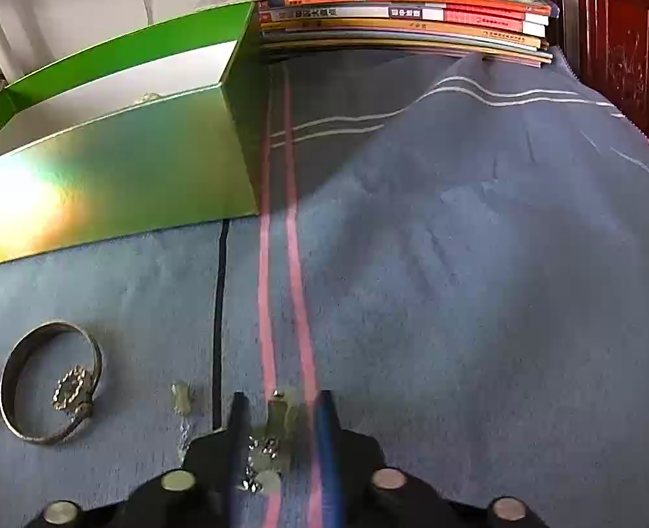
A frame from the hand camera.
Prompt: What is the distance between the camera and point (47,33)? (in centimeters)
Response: 43.5 cm

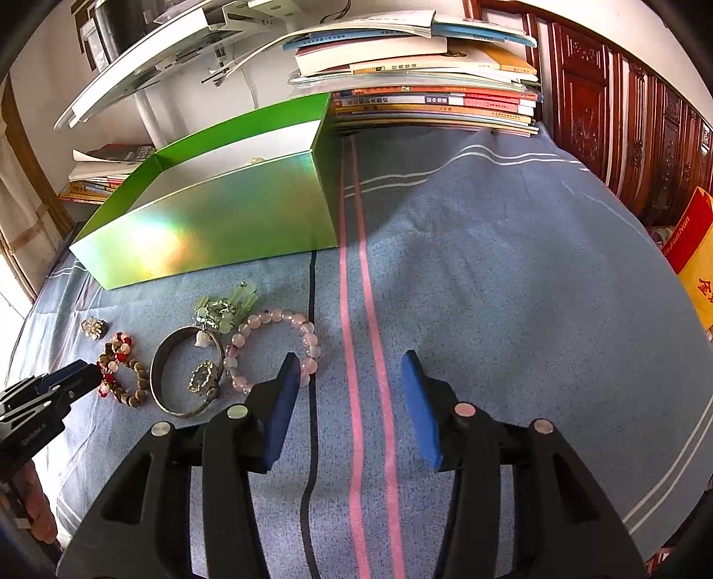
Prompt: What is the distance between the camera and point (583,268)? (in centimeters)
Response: 13.9 cm

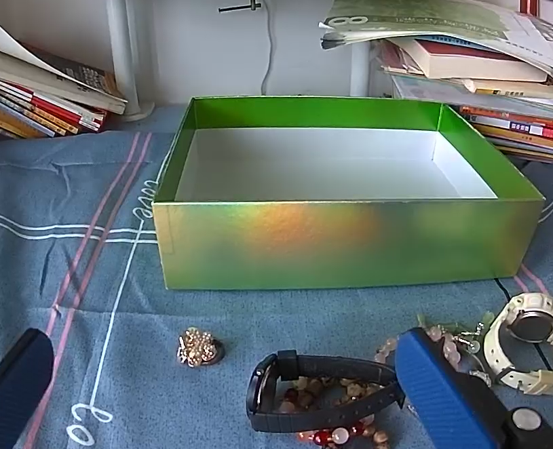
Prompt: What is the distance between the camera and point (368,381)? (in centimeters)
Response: 20.8 cm

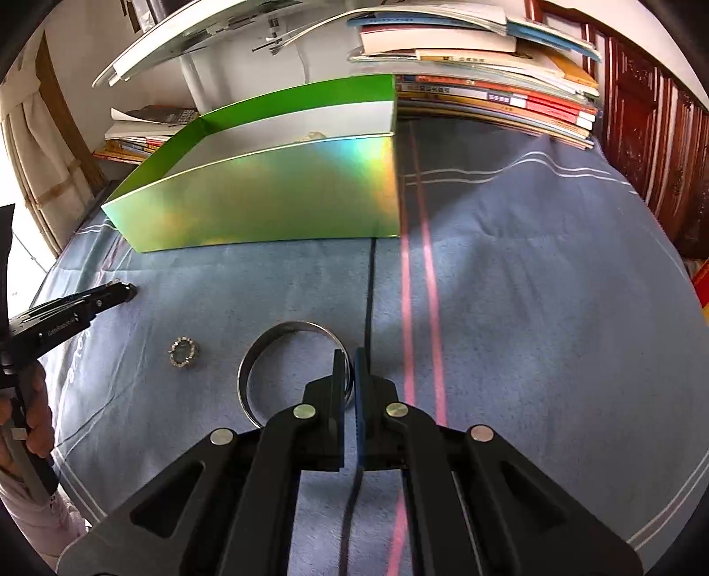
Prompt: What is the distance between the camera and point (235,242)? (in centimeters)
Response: 19.8 cm

